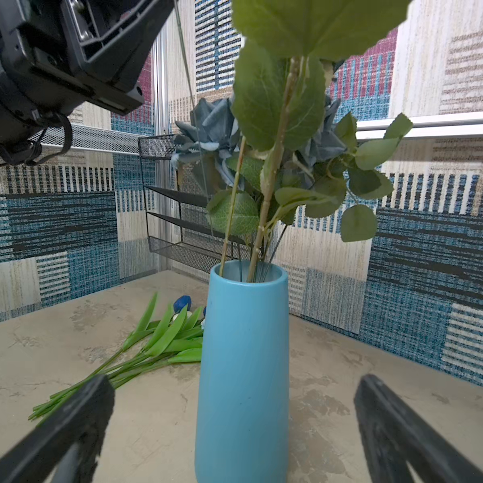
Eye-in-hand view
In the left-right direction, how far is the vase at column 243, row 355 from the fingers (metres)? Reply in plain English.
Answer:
Measured sideways from the fingers, the position of the vase at column 243, row 355 is 0.010 m to the right.
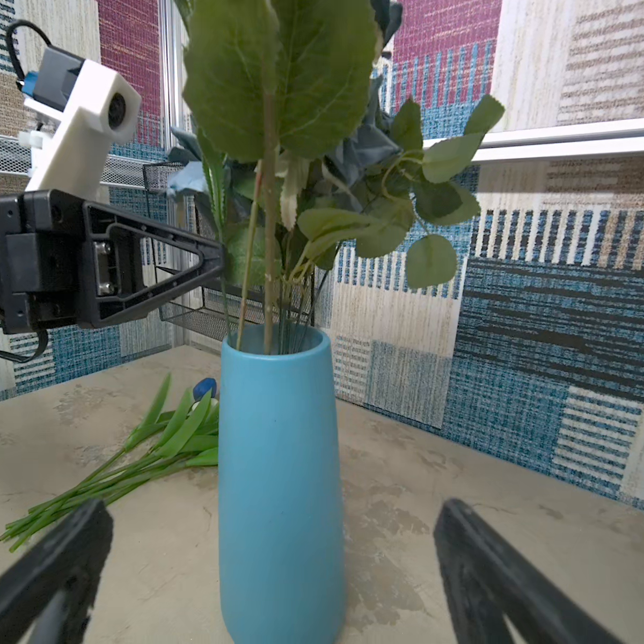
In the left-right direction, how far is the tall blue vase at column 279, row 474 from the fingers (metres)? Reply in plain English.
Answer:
Measured sideways from the fingers, the position of the tall blue vase at column 279, row 474 is 0.006 m to the right.
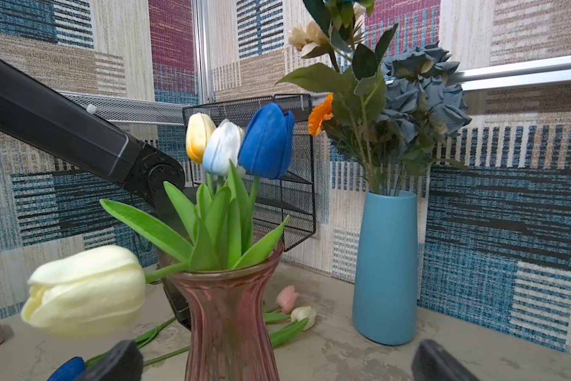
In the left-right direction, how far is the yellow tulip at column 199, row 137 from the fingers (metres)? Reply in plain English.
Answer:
Measured sideways from the fingers, the position of the yellow tulip at column 199, row 137 is 0.068 m to the left.
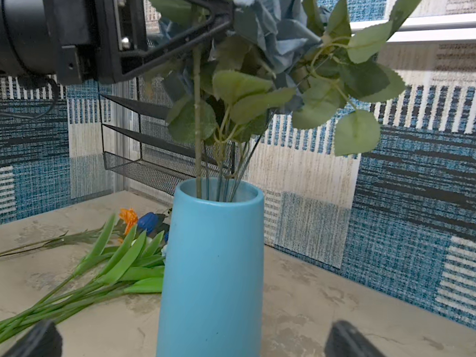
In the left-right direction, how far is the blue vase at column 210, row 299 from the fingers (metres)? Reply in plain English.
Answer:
Measured sideways from the fingers, the position of the blue vase at column 210, row 299 is 0.015 m to the right.
